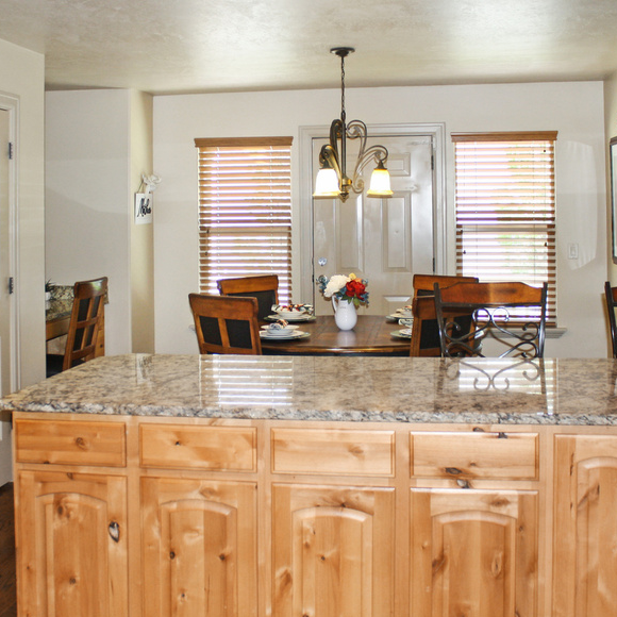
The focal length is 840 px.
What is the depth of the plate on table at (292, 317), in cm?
498.4
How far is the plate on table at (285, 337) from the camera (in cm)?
421.9
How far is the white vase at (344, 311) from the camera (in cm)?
464.8
